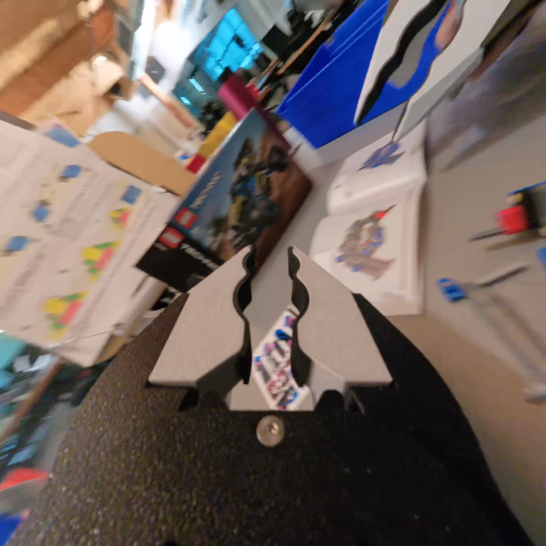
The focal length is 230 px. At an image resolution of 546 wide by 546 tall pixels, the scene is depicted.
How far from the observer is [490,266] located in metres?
0.145

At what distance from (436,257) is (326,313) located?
0.136 metres

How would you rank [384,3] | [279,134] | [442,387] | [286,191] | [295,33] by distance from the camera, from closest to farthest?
[442,387]
[286,191]
[384,3]
[279,134]
[295,33]

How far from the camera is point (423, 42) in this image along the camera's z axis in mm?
195

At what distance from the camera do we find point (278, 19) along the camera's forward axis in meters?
4.959

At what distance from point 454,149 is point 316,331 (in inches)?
9.76

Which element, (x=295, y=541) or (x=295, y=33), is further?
(x=295, y=33)

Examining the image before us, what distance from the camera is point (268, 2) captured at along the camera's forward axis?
15.880 feet

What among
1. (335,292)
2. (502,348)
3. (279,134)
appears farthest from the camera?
(279,134)

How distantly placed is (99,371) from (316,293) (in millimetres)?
2110

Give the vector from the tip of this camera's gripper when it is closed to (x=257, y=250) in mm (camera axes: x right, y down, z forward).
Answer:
(-23, -19, 191)

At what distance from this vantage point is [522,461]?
0.098 m

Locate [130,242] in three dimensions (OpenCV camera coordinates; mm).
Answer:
(-223, -48, 360)

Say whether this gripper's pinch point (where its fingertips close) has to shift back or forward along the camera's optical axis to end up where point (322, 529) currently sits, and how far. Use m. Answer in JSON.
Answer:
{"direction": "back", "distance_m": 0.115}

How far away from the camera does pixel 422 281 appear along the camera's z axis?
0.554 feet

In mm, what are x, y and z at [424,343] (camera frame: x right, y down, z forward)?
(97, 45, 147)

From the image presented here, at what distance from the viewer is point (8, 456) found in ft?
4.429

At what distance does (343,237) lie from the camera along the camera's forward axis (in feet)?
0.766

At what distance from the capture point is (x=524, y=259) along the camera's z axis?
0.134 m

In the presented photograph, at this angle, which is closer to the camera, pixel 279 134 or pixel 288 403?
pixel 288 403

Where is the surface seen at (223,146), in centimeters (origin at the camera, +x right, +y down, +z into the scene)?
(-6.4, -16.3, 29.6)

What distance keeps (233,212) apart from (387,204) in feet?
0.625

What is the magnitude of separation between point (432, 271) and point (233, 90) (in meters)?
0.566

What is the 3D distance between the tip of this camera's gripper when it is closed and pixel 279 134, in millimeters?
542

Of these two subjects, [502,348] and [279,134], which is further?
[279,134]

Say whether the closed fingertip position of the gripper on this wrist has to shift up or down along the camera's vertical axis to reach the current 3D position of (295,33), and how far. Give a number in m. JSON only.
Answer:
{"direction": "up", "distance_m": 2.673}

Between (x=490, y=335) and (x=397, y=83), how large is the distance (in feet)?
0.753
